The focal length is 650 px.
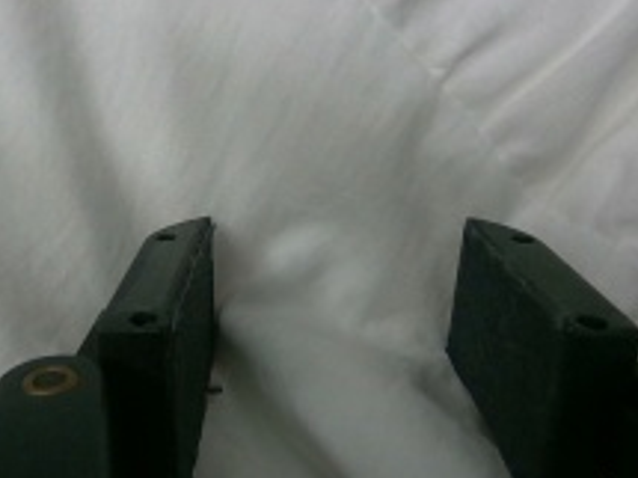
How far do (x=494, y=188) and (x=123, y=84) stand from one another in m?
0.087

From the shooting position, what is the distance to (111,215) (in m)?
0.135

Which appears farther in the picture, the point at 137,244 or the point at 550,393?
the point at 137,244

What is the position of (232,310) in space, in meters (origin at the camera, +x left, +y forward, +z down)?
(0.017, 0.128, 0.014)

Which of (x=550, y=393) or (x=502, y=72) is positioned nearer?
(x=550, y=393)

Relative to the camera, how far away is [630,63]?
0.128 meters

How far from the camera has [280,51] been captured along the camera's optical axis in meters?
0.139

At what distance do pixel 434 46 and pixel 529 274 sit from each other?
0.210 ft

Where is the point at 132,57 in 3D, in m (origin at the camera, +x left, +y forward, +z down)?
(0.045, 0.151, -0.043)

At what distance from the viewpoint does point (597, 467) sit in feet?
0.257

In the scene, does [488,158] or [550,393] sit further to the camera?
[488,158]

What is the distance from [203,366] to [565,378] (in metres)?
0.049

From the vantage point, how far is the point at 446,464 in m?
0.103

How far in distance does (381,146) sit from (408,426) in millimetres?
55

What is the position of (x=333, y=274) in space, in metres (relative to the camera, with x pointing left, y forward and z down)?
(-0.003, 0.128, 0.007)

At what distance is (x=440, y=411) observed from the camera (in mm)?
111

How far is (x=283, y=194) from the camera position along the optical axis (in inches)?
5.26

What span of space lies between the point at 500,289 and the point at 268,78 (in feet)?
0.237

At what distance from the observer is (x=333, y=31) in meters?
0.138

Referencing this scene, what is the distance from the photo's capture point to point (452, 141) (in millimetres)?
129
